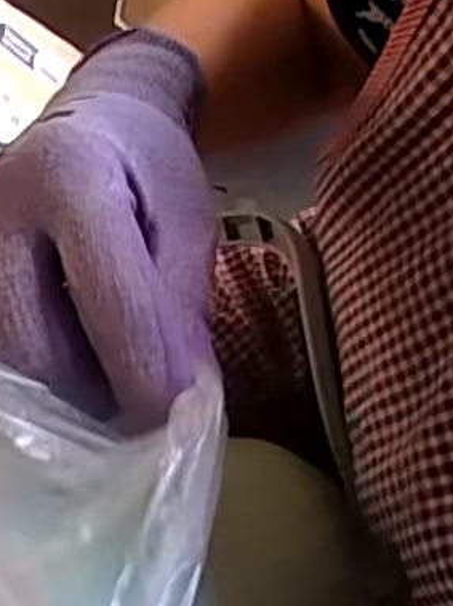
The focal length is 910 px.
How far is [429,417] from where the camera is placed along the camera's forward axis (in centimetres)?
33.1

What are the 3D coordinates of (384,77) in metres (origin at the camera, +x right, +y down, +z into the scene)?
(0.060, -0.085, 0.341)

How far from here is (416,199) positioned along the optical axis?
345 millimetres

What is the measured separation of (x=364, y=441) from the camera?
380 mm

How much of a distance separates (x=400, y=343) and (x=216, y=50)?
0.504 feet

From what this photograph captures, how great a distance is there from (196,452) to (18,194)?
0.08 m

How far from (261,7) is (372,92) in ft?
0.30

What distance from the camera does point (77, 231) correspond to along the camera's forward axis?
0.23 m

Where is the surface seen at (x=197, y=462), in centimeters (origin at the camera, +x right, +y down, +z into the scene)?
(-0.7, 3.7, 22.0)

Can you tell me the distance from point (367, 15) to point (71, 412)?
8.79 inches

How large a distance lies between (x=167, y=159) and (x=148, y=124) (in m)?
0.01

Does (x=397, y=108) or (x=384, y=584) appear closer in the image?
(x=397, y=108)

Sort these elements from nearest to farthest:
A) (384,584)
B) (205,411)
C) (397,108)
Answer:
(205,411) < (397,108) < (384,584)

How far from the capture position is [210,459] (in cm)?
22.2

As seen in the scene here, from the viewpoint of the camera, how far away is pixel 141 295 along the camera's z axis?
9.11 inches

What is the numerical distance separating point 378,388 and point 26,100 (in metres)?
0.47

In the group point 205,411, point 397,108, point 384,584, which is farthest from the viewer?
point 384,584

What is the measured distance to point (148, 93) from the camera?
0.970ft

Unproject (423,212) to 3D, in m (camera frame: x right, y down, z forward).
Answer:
(0.073, -0.034, 0.342)

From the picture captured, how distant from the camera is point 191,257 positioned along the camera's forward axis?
0.26m

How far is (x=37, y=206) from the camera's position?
24.1 cm

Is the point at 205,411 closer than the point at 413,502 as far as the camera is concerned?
Yes
